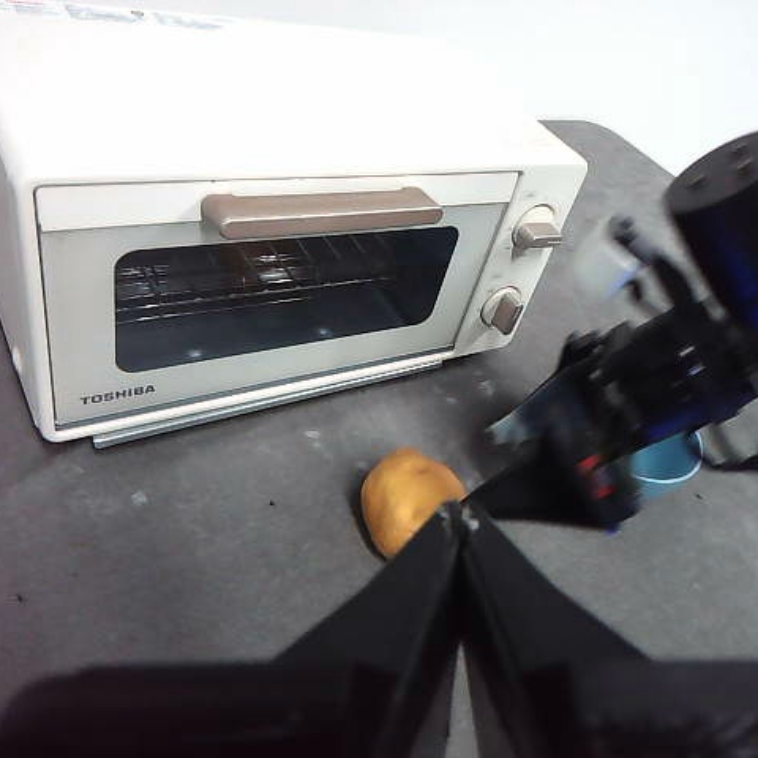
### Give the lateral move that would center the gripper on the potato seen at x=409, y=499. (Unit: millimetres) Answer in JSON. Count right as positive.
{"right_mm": -31}

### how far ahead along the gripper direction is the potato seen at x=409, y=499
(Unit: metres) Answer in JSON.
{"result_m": 0.283}

